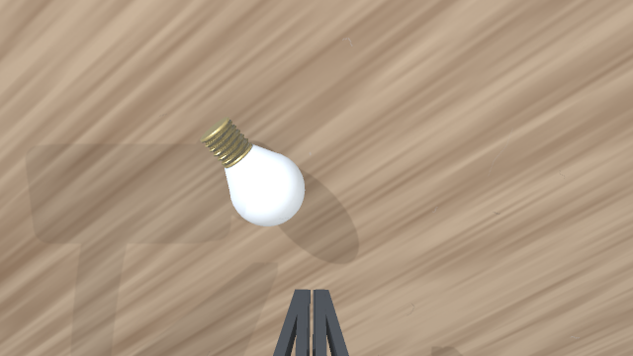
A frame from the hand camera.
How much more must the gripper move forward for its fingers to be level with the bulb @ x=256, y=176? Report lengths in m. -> Approximately 0.027 m.
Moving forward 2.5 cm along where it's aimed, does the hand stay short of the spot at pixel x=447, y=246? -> Yes.
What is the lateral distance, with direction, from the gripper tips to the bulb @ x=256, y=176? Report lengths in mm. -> 17 mm left, approximately.
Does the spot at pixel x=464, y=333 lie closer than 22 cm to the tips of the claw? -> Yes.
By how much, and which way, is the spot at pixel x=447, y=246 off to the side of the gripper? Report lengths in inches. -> 2.1 in right, roughly.
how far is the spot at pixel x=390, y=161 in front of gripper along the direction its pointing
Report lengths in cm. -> About 4.8 cm, forward only.
